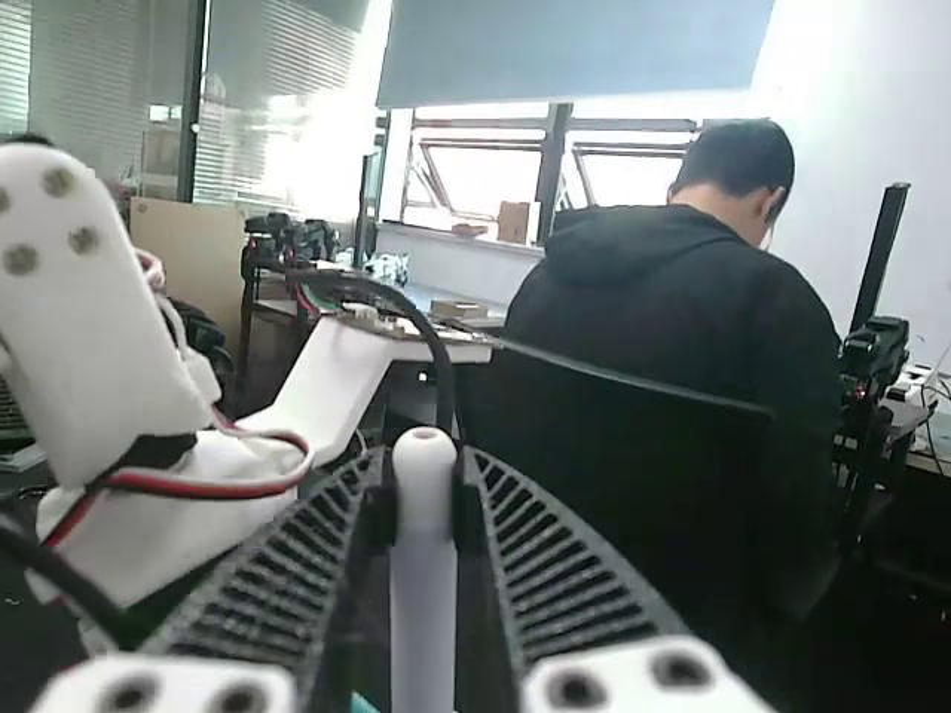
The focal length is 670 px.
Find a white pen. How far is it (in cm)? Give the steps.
Pixel: (422, 563)
Edges: (390, 570), (456, 570)
Apparent span = 456 - 390 = 66 px
Real span ≈ 1.3 cm
Distance from the camera = focal length * real span / apparent span = 670 * 1.3 / 66 = 13.2 cm
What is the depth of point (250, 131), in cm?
289.5
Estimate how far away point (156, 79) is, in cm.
265.3
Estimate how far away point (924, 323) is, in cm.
175.0
